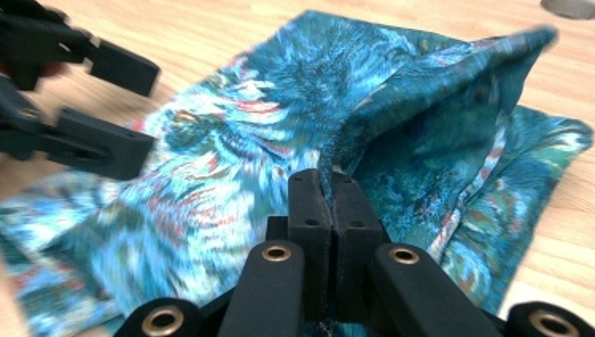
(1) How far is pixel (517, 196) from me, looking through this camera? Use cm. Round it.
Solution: It's roughly 16 cm from the lens.
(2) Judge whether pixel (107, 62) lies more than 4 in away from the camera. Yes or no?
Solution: yes
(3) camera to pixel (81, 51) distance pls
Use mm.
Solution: Approximately 205 mm.
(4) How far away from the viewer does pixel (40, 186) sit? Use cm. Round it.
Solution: 18 cm or so.
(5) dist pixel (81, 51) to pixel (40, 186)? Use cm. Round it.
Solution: Best guess: 9 cm.
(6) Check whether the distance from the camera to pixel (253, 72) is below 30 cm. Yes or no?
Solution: yes
